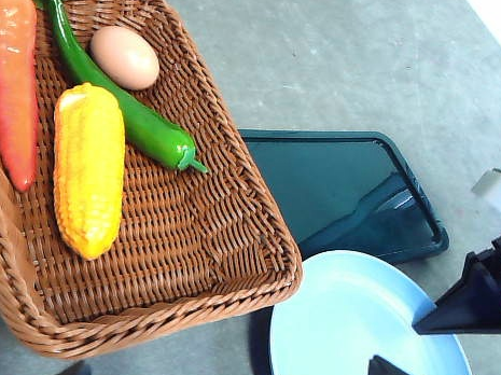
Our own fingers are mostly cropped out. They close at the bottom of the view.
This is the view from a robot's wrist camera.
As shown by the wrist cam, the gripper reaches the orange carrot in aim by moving up.
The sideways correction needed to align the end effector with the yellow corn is nine centimetres to the left.
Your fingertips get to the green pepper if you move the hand eight centimetres to the left, five centimetres up and twenty-nine centimetres forward.
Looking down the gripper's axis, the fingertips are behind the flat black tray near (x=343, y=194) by thirty-nine centimetres.
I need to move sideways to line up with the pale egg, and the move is nine centimetres to the left.
